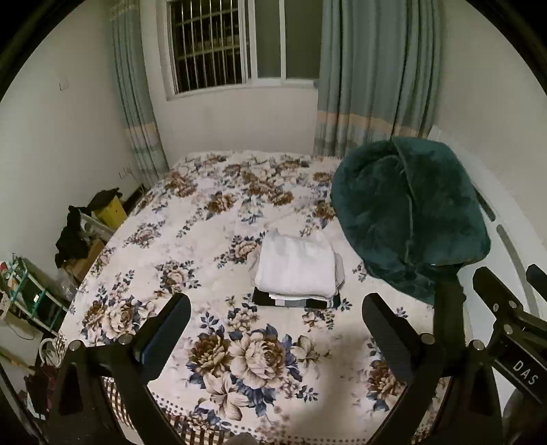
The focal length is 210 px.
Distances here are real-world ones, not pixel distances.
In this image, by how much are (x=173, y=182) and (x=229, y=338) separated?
1036 mm

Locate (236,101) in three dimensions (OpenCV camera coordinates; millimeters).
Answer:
(-299, -1016, 1384)

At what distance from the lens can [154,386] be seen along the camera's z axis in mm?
432

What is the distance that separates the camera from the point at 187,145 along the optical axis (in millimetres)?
1721

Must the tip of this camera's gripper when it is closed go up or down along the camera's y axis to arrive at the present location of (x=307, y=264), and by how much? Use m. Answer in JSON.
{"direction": "down", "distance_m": 0.065}

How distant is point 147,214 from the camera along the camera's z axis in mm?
1007

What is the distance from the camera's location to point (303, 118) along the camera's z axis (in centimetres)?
139.5

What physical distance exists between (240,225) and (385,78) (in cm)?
132.6

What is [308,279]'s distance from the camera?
0.60m

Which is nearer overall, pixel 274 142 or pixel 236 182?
pixel 236 182

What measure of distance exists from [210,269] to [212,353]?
32.1cm

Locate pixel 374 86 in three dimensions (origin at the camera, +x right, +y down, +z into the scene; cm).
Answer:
(66.9, -96.9, 103.3)

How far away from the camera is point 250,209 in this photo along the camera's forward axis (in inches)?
39.41

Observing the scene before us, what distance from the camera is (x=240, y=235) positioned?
34.78 inches

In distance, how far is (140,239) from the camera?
87.7 cm

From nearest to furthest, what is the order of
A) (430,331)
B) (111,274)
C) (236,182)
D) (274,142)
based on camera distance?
(430,331) < (111,274) < (236,182) < (274,142)

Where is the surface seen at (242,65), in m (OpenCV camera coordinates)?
(-0.254, -1.311, 1.255)

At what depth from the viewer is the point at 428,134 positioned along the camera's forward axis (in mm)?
1085

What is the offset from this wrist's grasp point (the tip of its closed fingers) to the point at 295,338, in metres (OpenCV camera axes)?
(0.067, 0.296, 0.459)

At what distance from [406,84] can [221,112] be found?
4.651ft

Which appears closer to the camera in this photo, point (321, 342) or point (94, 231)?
point (321, 342)

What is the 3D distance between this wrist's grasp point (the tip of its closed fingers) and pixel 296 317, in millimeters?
568

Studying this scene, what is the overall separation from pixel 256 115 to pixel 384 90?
0.97 meters

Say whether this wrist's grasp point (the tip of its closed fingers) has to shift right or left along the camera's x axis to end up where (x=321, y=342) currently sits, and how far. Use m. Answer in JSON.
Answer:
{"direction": "right", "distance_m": 0.146}

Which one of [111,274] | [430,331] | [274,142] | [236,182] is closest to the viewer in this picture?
[430,331]

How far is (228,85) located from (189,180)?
89.7 cm

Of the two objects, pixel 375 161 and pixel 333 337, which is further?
pixel 375 161
